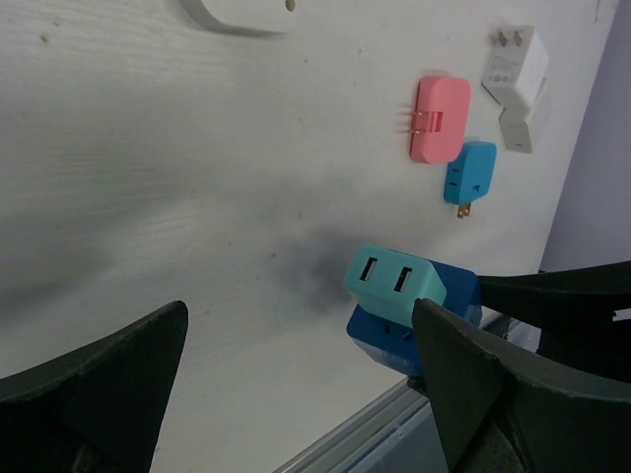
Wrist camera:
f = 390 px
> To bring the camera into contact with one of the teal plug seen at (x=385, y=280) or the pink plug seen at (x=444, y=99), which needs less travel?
the teal plug
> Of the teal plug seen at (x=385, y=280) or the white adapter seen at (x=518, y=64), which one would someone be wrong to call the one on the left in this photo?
the white adapter
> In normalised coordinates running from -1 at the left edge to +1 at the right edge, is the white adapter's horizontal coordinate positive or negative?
positive
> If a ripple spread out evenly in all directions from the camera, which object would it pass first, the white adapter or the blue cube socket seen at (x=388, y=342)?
the blue cube socket
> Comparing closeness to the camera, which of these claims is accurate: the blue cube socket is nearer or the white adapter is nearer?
the blue cube socket is nearer
